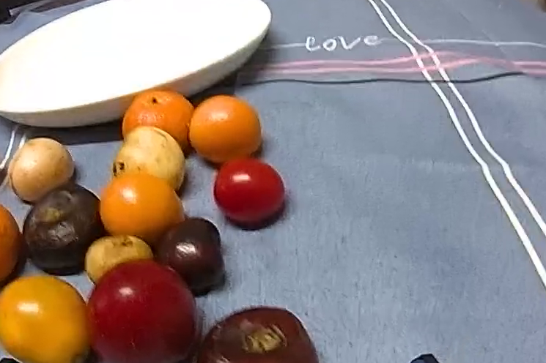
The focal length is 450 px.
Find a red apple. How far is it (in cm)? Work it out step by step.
Pixel: (142, 316)
Edges: (90, 326), (197, 313)
Apparent span = √((197 − 90)² + (326 − 313)²) = 108 px
True span ≈ 3.7 cm
Depth = focal length × true span / apparent span = 450 × 3.7 / 108 = 15.4 cm
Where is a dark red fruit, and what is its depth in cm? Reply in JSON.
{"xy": [259, 361], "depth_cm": 13.7}
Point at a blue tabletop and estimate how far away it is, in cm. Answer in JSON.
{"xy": [445, 230], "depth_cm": 18.8}
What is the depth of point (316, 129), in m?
0.257
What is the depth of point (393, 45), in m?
0.326
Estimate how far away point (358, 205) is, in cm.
20.8
